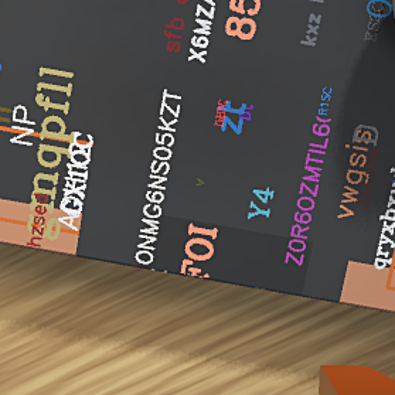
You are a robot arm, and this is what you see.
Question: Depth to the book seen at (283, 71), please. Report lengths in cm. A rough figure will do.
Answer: Approximately 23 cm

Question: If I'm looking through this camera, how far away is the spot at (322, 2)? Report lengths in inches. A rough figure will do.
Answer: Approximately 9 in

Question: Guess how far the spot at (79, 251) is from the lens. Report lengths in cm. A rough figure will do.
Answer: Approximately 24 cm

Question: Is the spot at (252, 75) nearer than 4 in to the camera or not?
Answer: No

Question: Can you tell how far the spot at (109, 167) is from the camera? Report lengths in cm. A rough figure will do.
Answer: Approximately 24 cm

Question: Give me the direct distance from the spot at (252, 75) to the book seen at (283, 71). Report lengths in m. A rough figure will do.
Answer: Approximately 0.01 m

